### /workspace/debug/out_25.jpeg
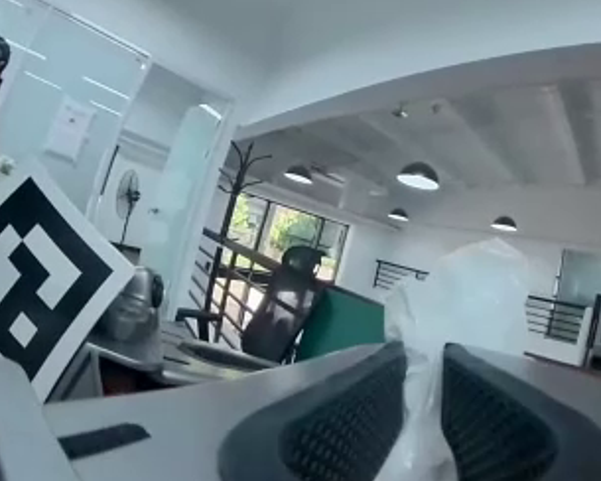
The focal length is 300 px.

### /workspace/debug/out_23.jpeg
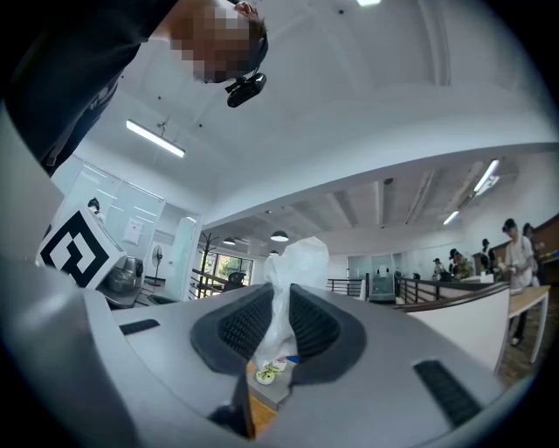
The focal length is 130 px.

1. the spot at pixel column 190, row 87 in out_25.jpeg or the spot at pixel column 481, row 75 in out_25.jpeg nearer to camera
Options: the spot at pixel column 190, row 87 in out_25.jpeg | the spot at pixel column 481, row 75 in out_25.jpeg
the spot at pixel column 481, row 75 in out_25.jpeg
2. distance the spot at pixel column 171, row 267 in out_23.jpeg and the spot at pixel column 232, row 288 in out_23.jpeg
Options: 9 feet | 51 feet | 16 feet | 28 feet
9 feet
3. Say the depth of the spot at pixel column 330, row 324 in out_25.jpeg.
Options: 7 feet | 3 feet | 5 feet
5 feet
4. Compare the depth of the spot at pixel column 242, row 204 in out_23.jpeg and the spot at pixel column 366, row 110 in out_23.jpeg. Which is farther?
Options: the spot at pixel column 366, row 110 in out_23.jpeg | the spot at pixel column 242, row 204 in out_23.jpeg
the spot at pixel column 242, row 204 in out_23.jpeg
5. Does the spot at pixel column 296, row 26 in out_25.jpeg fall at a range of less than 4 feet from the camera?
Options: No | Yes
No
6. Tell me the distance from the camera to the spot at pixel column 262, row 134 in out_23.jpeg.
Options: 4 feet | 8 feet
8 feet
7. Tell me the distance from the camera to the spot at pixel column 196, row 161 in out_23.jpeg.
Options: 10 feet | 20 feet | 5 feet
10 feet
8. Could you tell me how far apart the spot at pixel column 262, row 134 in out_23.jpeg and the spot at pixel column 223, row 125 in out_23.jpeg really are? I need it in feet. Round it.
3 feet.
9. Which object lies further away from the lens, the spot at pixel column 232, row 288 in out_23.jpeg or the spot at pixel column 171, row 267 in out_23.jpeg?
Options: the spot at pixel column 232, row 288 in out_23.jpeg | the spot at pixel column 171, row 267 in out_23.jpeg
the spot at pixel column 171, row 267 in out_23.jpeg
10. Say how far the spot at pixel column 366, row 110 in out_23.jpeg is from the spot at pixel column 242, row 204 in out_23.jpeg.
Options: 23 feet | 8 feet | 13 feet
8 feet
